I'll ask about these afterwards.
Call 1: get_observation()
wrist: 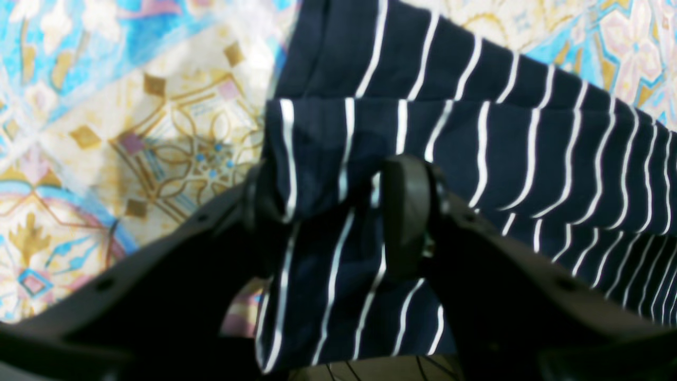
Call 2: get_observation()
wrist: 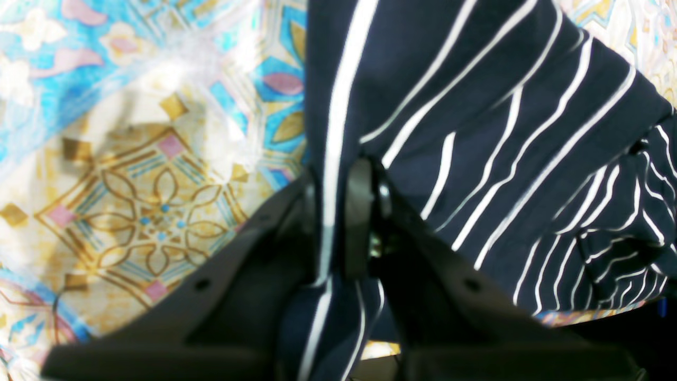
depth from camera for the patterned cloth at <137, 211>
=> ~11.2 centimetres
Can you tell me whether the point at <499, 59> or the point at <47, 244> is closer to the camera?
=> the point at <47, 244>
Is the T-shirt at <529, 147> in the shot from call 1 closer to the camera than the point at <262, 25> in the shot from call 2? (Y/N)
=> N
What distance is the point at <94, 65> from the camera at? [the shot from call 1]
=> ~10.9 centimetres
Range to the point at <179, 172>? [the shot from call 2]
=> ~11.3 centimetres
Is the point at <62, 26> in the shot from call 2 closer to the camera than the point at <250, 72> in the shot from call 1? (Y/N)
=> Y
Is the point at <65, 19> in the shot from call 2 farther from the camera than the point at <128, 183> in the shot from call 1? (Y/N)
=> N
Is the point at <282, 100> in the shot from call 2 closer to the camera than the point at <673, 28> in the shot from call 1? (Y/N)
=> Y
